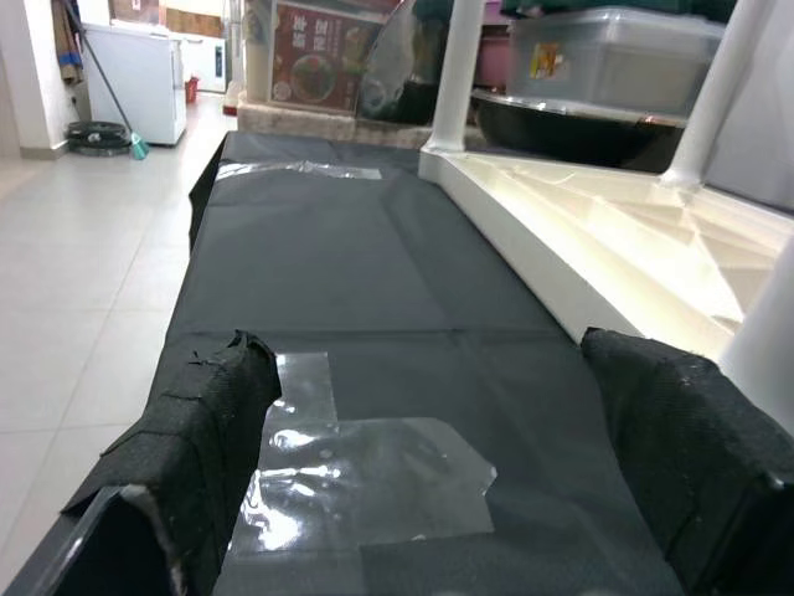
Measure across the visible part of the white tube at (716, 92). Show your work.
Physical size ≈ 3.4 cm
Edge pixels: (702, 86), (731, 99)
Size in the image = √((731 - 702)² + (99 - 86)²) = 32 px
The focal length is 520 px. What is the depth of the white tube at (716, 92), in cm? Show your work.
Distance from the camera = focal length · physical size / size in the image = 520 · 3.4 / 32 = 55.2 cm
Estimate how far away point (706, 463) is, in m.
0.069
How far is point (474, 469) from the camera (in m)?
0.188
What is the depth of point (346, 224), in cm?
41.9
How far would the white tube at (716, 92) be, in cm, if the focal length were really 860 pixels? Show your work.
Distance from the camera = focal length · physical size / size in the image = 860 · 3.4 / 32 = 91.4 cm
